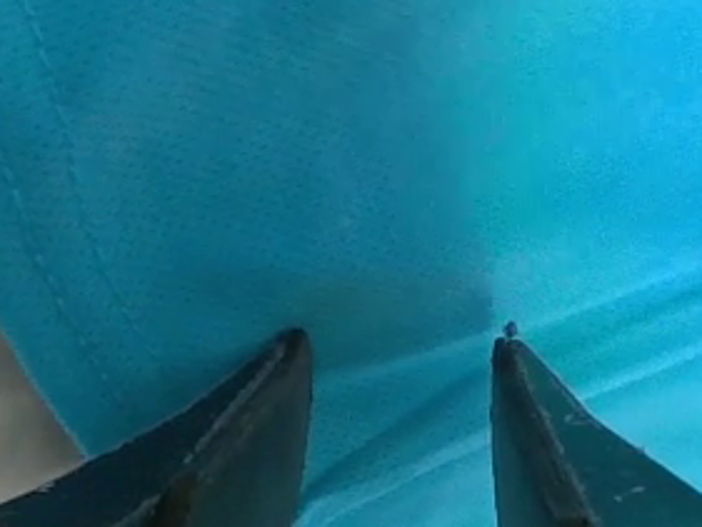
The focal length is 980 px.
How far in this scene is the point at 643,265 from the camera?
0.529 ft

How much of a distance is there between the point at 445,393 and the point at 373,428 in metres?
0.01

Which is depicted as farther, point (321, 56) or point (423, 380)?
point (423, 380)

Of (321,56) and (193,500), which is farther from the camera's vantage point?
(321,56)

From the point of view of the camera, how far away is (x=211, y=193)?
0.433 feet

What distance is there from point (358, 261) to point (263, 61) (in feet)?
0.11

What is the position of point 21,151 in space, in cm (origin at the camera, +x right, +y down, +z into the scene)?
(-4.0, -1.4, 12.2)

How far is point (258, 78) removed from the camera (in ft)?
0.42

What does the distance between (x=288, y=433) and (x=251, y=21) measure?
0.06 m

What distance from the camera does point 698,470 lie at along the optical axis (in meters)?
0.19

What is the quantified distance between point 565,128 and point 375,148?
0.099 ft

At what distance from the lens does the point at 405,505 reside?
0.570 feet

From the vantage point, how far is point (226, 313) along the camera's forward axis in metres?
0.14

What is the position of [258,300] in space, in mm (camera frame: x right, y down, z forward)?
(-13, 5, 142)

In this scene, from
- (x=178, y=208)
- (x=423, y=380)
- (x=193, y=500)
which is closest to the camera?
(x=193, y=500)

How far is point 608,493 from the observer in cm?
8.5

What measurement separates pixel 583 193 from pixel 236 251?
0.180 feet

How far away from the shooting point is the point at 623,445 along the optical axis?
0.323 feet

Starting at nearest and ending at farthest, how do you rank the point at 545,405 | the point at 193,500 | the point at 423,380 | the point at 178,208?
1. the point at 193,500
2. the point at 545,405
3. the point at 178,208
4. the point at 423,380

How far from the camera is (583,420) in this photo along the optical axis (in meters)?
0.11

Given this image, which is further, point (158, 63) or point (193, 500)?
point (158, 63)

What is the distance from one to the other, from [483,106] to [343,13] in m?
0.03

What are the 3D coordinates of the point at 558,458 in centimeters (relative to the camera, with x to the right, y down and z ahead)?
(2.0, 1.9, 9.4)
